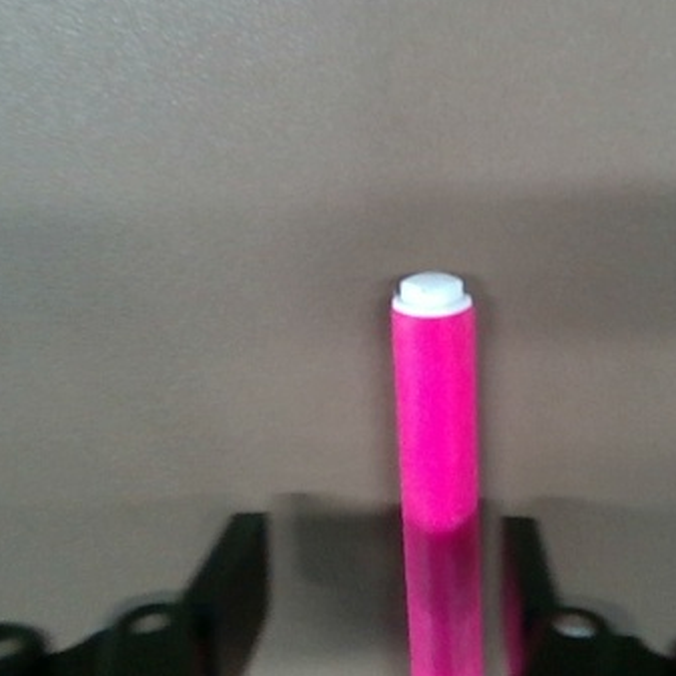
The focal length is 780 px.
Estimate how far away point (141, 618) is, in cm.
11.6
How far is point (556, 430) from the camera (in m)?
0.161
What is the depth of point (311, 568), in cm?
16.9
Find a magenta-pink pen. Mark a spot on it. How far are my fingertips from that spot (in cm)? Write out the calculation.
Where the fingertips would meet: pixel (389, 560), depth ~ 16.4 cm
Magenta-pink pen: pixel (432, 315), depth ~ 14.1 cm
Ahead = object depth - fingertip depth = 14.1 - 16.4 = -2.3 cm
Right of the fingertips ~ 0.9 cm
Down from the fingertips ~ -5.3 cm
Total distance = sqrt(ahead**2 + right**2 + down**2) = sqrt((-2.3)**2 + 0.9**2 + (-5.3)**2) = 5.8 cm
